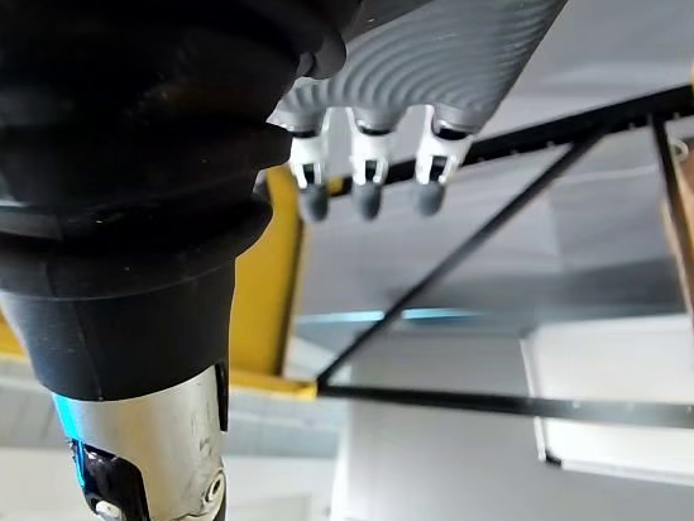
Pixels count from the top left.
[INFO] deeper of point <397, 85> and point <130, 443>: point <397, 85>
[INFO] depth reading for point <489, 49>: 9 centimeters
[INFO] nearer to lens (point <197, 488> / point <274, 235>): point <197, 488>
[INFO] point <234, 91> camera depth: 6 centimeters
